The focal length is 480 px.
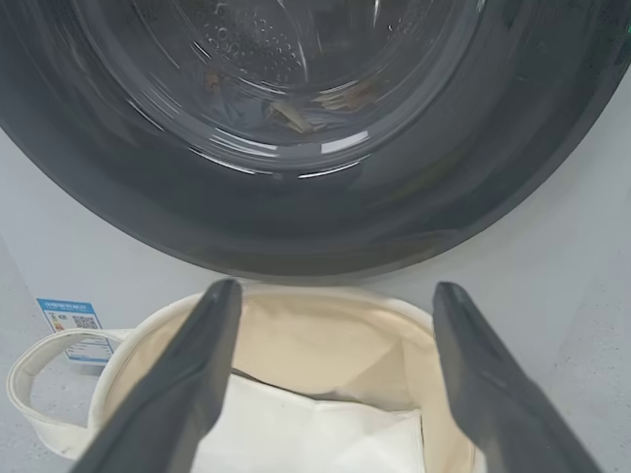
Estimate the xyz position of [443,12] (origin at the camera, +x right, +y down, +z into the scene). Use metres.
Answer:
(0.093, -0.163, 0.340)

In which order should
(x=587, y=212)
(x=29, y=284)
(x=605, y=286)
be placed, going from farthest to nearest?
(x=605, y=286) > (x=29, y=284) > (x=587, y=212)

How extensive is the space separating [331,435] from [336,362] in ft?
0.23

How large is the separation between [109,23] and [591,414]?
0.68 meters

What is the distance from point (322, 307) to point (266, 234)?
4.34 inches

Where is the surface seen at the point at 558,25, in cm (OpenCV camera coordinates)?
(15.5, -13.4, 29.0)

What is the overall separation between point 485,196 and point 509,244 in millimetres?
97

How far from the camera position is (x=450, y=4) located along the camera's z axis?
33.5 centimetres

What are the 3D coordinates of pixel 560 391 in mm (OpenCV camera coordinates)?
(325, 206, 603)

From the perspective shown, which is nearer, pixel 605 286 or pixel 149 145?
pixel 149 145

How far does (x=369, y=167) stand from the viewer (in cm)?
38.7

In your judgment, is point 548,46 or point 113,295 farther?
point 113,295

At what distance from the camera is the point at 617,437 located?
0.55 metres

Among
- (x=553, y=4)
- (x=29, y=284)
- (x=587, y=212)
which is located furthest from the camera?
(x=29, y=284)

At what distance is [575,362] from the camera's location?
0.64 meters

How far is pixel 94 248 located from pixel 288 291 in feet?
0.66

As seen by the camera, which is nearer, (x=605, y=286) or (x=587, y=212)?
(x=587, y=212)

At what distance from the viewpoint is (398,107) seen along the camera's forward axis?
394mm

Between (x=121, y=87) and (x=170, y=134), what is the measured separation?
5.2cm

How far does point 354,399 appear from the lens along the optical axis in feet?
1.70

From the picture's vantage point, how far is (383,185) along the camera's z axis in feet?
1.24

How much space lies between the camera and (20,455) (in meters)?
0.57

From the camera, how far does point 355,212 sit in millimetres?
388
